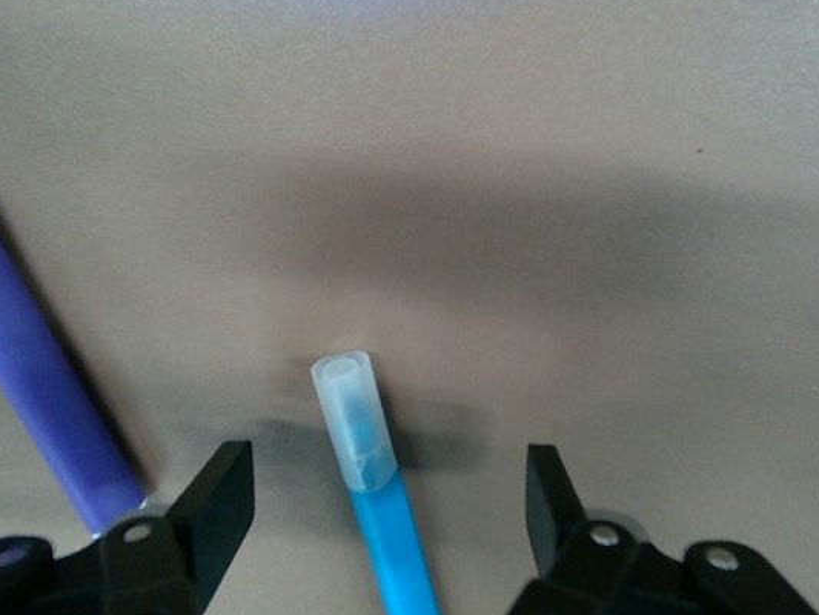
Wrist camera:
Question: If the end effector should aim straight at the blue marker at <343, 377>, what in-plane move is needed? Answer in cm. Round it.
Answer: 1 left / 3 up

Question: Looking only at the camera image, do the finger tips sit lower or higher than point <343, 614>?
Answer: higher

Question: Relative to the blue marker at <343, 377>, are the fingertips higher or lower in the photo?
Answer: lower

